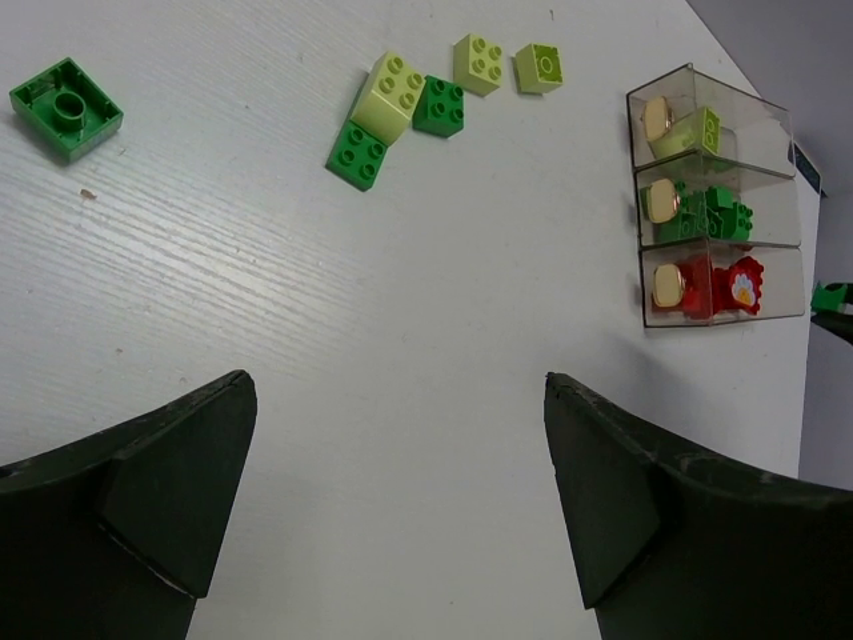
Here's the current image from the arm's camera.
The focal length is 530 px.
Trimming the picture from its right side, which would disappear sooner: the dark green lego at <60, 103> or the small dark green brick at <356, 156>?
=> the small dark green brick
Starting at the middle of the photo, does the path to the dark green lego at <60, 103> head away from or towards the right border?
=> away from
